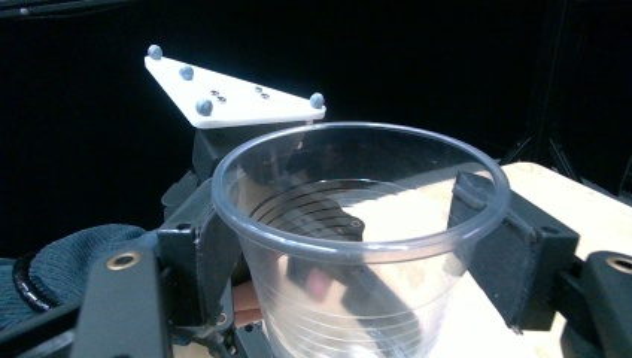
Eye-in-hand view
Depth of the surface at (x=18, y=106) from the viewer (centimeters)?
74.9 centimeters.

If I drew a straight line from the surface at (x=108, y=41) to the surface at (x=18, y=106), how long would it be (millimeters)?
258 millimeters.

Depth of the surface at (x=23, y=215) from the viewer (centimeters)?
82.1 centimeters.

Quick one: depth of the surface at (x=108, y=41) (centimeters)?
74.9 centimeters.

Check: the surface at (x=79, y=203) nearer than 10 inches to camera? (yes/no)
No.

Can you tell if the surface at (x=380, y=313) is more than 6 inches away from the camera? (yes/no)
No.

